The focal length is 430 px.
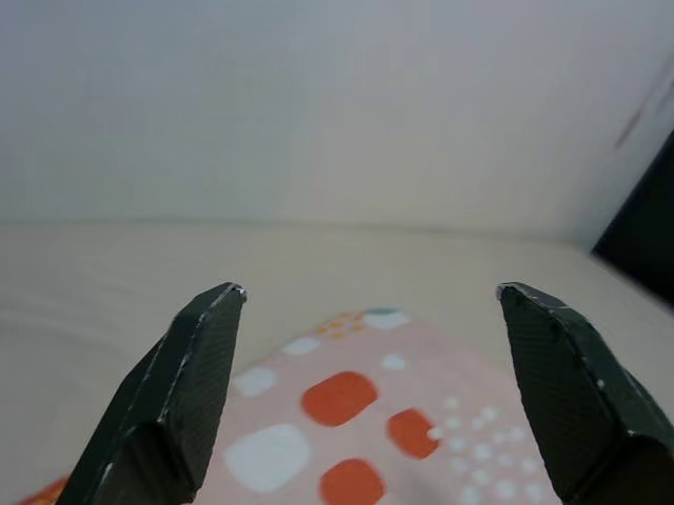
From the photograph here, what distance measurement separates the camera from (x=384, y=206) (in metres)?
0.926

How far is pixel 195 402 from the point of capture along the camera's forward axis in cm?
7.7

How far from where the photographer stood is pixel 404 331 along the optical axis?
1.578ft

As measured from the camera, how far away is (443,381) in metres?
0.414

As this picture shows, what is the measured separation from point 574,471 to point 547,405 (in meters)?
0.013

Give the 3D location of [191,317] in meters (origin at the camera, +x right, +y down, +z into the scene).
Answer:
(-0.030, 0.013, 0.085)

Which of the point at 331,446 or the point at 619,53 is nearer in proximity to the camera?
the point at 331,446

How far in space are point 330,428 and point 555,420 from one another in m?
0.281

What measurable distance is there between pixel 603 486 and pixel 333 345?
0.372m

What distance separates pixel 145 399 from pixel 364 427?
11.96 inches

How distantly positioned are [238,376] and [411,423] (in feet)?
0.513

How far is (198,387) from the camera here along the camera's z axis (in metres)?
0.079

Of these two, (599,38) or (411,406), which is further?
(599,38)

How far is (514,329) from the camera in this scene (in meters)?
0.102

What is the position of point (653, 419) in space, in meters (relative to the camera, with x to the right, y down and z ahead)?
(0.047, 0.025, 0.064)

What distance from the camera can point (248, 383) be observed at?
1.211ft

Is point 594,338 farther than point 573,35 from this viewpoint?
No

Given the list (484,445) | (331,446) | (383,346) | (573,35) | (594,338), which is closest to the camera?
(594,338)

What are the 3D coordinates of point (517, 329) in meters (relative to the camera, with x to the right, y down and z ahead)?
(0.041, 0.018, 0.100)

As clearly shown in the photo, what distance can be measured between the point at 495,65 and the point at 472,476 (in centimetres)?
74.0

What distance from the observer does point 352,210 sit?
90.8 centimetres

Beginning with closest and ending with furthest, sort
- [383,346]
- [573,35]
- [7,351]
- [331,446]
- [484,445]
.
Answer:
[331,446]
[484,445]
[383,346]
[7,351]
[573,35]

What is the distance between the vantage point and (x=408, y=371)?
41.3cm
